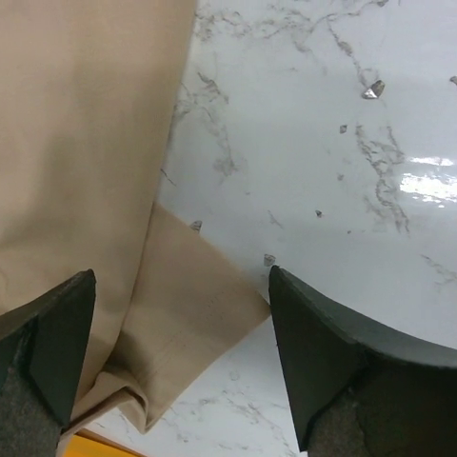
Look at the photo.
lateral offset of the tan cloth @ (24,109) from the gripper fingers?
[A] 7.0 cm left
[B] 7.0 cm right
[A] 7.0 cm left
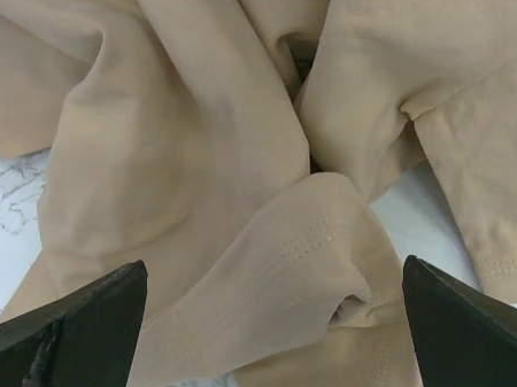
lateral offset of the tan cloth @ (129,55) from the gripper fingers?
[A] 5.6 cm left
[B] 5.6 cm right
[A] 5.6 cm left
